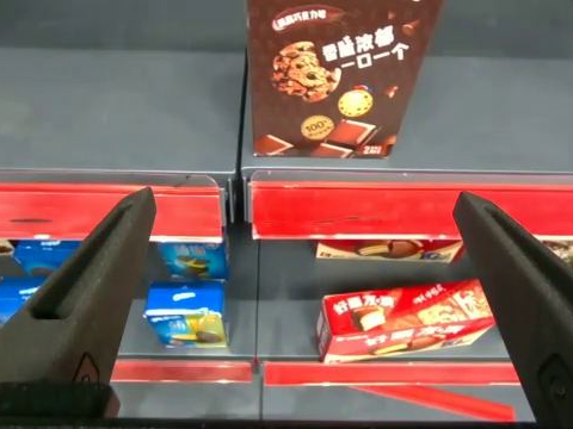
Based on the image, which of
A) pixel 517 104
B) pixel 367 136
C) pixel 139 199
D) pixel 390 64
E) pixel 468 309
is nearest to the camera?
pixel 139 199

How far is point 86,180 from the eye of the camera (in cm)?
25.8

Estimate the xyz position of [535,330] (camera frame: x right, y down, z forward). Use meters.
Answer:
(0.055, 0.026, 0.087)

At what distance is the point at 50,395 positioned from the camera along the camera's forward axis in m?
0.060

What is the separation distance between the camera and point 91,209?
25.6 centimetres

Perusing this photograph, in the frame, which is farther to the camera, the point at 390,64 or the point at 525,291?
the point at 390,64

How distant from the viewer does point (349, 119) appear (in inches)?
9.22

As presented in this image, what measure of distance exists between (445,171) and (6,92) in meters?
0.334

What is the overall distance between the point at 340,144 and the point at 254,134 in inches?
2.18

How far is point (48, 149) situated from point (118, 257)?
0.219 m

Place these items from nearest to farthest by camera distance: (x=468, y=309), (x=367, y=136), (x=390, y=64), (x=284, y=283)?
1. (x=390, y=64)
2. (x=367, y=136)
3. (x=468, y=309)
4. (x=284, y=283)

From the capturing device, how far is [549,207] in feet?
0.848

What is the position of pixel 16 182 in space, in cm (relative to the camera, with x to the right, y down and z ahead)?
(-18.3, -2.1, 25.8)

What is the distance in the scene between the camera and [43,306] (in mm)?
78

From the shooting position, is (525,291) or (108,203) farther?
(108,203)

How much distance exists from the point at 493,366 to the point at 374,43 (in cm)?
55.5

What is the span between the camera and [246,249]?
2.197 ft

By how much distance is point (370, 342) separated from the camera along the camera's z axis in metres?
0.518

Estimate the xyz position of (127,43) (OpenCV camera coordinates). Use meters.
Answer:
(-0.144, -0.154, 0.346)

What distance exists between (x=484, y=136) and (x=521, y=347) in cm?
22.1

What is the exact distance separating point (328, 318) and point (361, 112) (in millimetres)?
339

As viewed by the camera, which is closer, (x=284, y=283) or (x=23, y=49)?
(x=23, y=49)

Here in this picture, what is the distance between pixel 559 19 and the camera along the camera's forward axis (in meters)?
0.376
